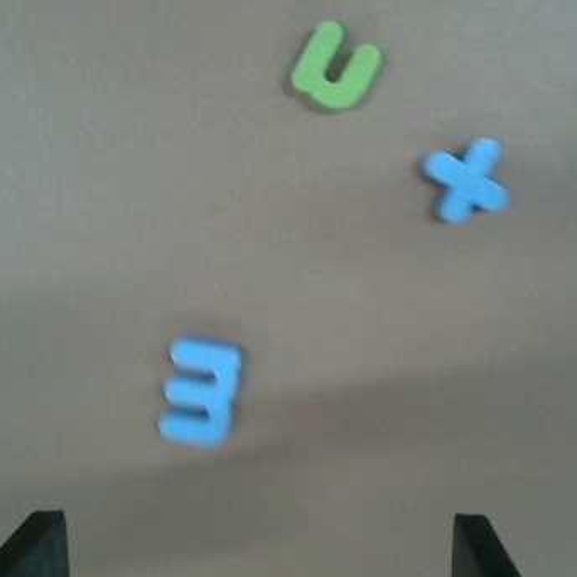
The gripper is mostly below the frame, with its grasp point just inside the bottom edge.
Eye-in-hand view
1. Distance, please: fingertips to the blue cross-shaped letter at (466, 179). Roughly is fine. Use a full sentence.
The blue cross-shaped letter at (466, 179) is located 14 cm from the end effector's fingertips.
